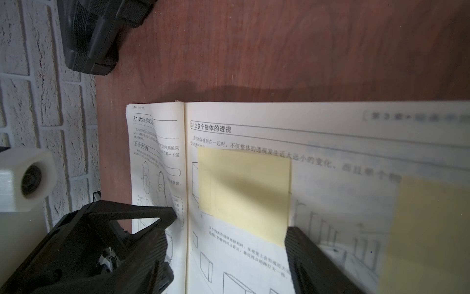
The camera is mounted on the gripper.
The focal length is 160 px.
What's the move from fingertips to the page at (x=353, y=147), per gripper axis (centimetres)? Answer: Right: 5.8 cm; up: 5.2 cm; forward: 0.6 cm
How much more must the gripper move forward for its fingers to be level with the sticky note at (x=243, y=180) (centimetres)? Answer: 3.4 cm
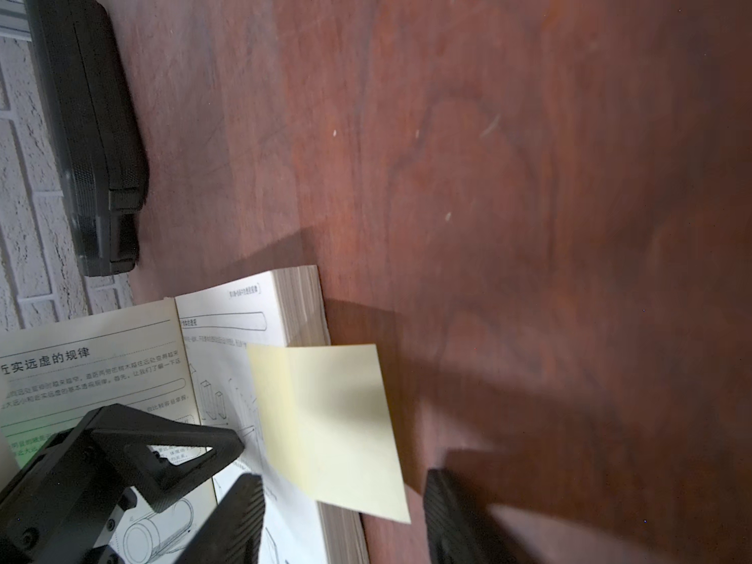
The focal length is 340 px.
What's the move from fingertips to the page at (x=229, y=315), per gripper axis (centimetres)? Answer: Left: 5.8 cm; up: 0.8 cm; forward: 8.0 cm
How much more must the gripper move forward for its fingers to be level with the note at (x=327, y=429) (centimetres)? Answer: 2.2 cm
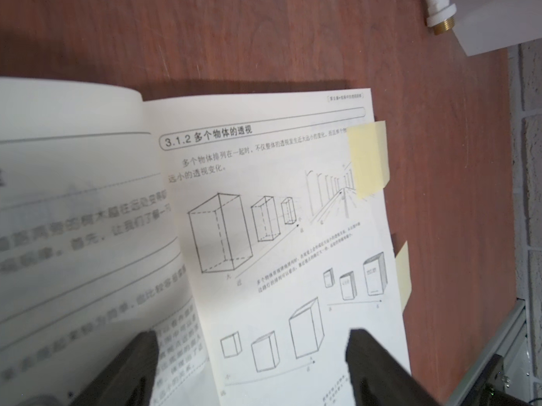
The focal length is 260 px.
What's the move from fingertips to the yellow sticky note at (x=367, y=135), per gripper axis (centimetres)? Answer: Right: 9.0 cm; up: 2.9 cm; forward: 14.3 cm
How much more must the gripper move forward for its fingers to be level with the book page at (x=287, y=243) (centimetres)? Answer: 6.5 cm
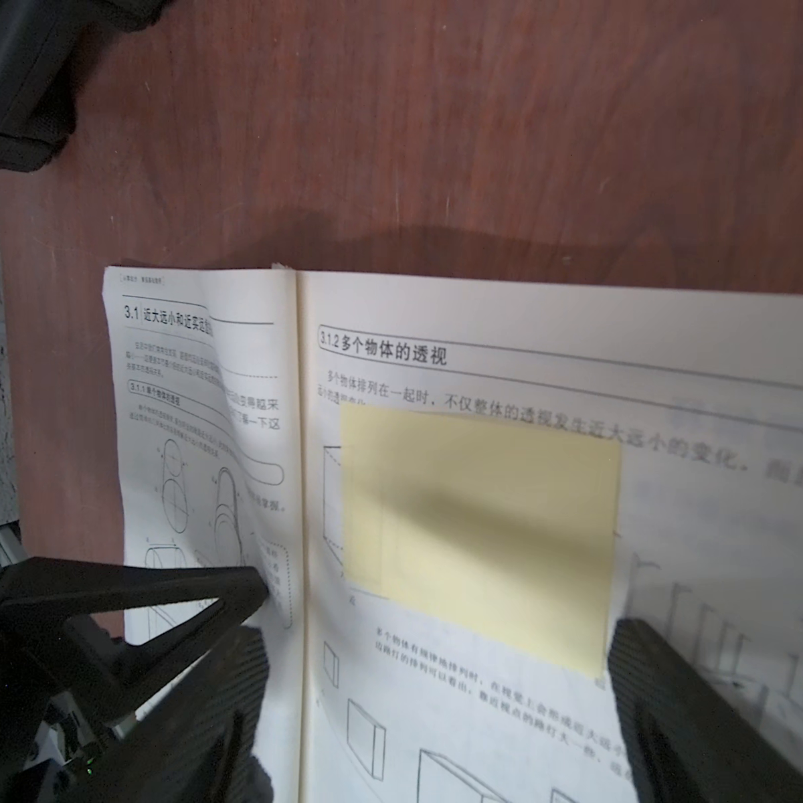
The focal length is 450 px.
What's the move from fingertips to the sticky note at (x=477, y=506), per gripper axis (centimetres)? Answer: Right: 0.8 cm; up: 1.1 cm; forward: 3.1 cm
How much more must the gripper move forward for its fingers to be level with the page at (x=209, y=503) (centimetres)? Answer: 10.2 cm
